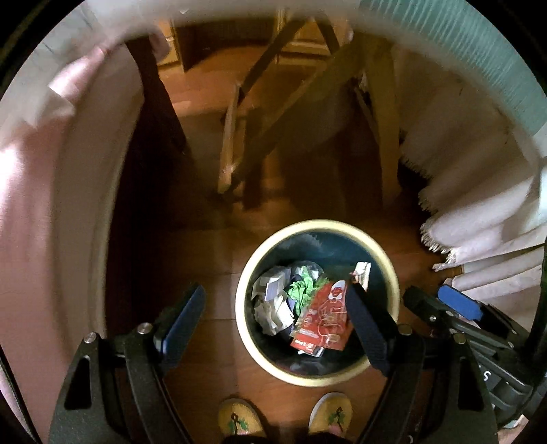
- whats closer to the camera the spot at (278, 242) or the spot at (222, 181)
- Out of the spot at (278, 242) and the spot at (222, 181), closest to the camera is the spot at (278, 242).
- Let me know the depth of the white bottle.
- I don't see the white bottle anywhere in the frame.
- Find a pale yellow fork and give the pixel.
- I can't spot any pale yellow fork.
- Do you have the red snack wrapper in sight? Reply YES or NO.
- YES.
